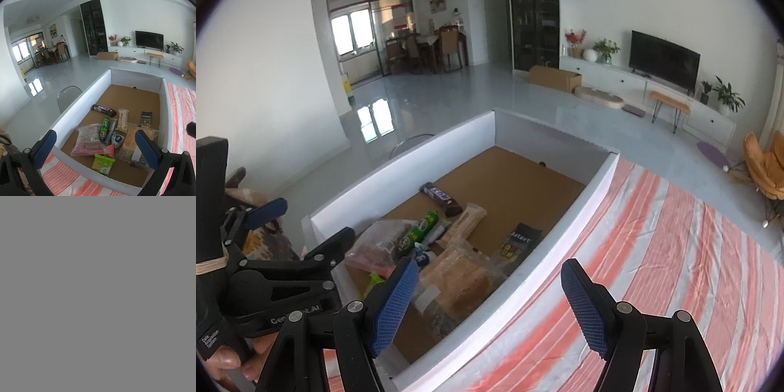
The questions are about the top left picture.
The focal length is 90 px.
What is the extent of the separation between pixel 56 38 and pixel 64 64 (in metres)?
1.913

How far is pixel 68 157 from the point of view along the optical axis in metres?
0.158

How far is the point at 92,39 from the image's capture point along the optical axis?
292.9 cm

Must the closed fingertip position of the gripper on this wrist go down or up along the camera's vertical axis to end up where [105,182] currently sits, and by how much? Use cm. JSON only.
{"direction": "down", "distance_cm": 10.6}

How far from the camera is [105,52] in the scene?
2710 mm

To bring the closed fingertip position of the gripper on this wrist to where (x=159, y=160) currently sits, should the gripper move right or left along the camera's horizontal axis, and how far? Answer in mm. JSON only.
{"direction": "right", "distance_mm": 53}

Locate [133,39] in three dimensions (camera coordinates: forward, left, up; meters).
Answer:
(2.334, -1.133, 1.873)

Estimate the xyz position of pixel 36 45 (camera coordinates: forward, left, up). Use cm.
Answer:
(355.9, 328.4, 287.8)

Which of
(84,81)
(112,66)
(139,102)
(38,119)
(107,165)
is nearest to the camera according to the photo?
(107,165)

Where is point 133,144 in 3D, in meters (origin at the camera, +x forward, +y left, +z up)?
(0.206, -0.093, -0.118)

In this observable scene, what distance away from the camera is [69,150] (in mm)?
263

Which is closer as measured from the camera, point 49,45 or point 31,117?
point 31,117

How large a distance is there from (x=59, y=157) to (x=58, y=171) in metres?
0.111

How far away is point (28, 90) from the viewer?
1996 millimetres

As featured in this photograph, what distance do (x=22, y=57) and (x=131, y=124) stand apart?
519.0 cm

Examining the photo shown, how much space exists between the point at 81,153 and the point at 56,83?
207.1 cm

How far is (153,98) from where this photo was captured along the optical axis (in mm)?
406

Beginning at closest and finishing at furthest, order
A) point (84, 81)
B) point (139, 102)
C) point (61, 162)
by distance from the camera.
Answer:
point (61, 162) < point (139, 102) < point (84, 81)

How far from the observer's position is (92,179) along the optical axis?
0.390 feet

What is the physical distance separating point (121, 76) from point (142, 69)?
1.889m

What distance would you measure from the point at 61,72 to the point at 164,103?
2779 mm

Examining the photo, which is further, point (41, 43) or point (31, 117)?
point (41, 43)

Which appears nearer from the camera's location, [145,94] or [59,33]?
[145,94]

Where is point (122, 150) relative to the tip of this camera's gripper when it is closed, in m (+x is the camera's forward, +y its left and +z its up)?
(0.084, -0.072, -0.097)

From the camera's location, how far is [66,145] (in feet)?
0.916

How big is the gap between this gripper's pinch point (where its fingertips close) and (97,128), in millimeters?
178

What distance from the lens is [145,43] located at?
87.14 inches
